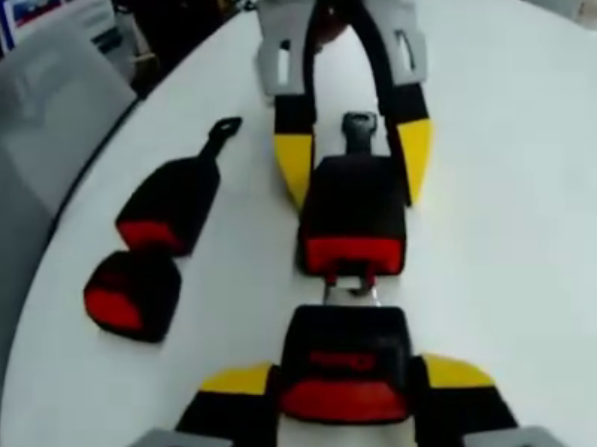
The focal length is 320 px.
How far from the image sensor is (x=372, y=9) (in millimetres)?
132

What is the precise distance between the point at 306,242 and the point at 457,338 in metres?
0.082

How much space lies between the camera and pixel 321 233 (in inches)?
5.44

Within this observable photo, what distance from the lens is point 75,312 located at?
166 mm

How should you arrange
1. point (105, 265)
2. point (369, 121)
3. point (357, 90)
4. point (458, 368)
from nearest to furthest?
point (458, 368), point (105, 265), point (369, 121), point (357, 90)

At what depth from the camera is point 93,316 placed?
0.433 ft

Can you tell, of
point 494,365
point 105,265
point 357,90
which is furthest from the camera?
point 357,90

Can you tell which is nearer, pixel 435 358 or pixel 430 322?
pixel 435 358

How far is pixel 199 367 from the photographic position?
0.134 metres

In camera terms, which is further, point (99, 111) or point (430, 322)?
point (99, 111)

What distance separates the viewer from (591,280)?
11.7 centimetres

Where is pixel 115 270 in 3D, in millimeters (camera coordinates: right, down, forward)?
(-94, 24, 141)

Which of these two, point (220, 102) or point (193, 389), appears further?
point (220, 102)

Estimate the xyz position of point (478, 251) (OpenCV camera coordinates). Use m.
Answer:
(0.095, 0.015, 0.148)

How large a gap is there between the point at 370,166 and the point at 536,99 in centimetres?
25.1

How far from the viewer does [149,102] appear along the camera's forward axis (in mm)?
379

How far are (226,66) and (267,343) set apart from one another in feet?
1.336

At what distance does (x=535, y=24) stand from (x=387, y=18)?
790 millimetres

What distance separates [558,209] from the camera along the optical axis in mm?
153

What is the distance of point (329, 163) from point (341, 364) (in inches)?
4.38

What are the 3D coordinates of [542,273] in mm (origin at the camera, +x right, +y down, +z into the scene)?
(129, 27, 129)

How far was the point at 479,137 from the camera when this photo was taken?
0.212 metres
